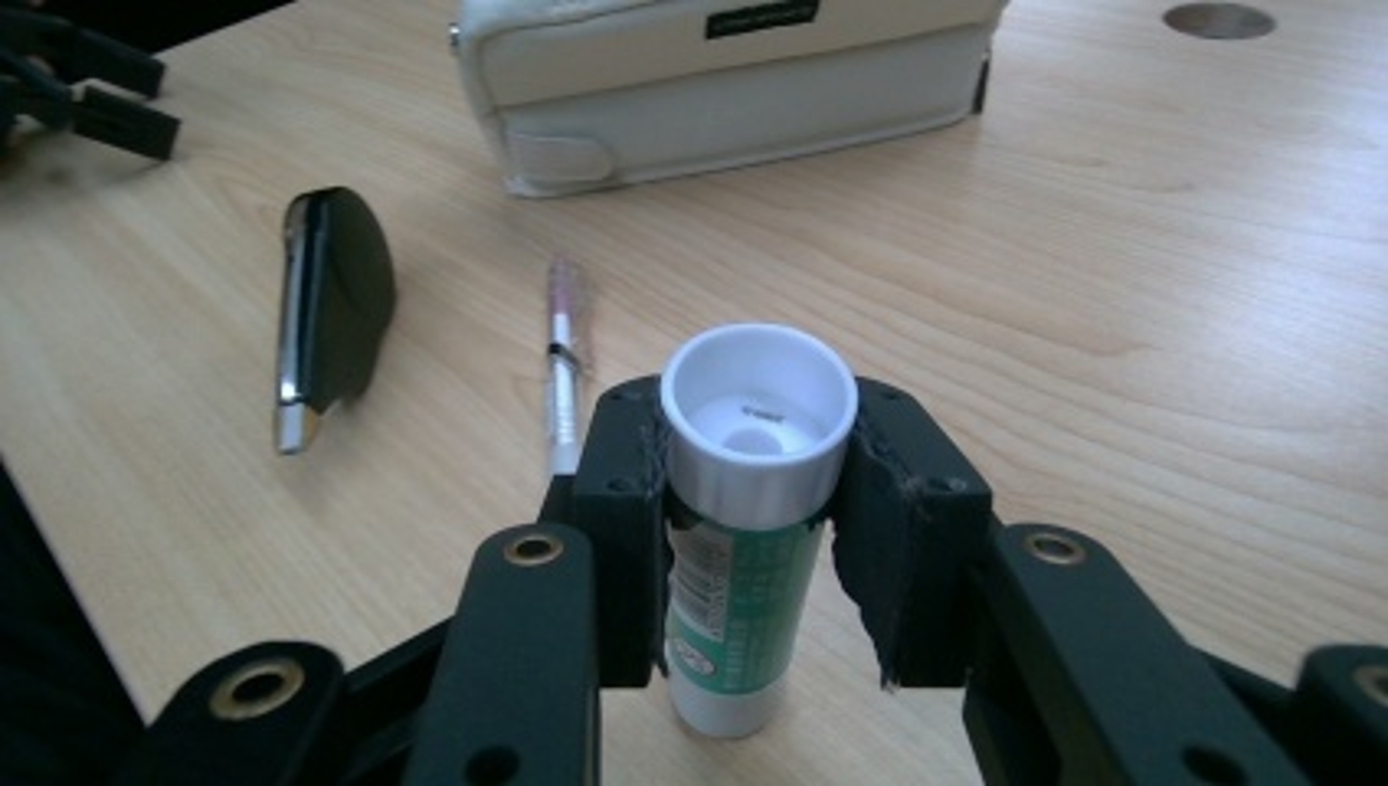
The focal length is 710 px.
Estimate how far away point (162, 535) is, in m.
0.21
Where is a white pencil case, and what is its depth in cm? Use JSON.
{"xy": [630, 90], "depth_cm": 26.7}
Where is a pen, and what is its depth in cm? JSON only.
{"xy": [564, 368], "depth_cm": 22.5}
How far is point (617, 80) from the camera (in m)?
0.26
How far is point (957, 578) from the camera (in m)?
0.08
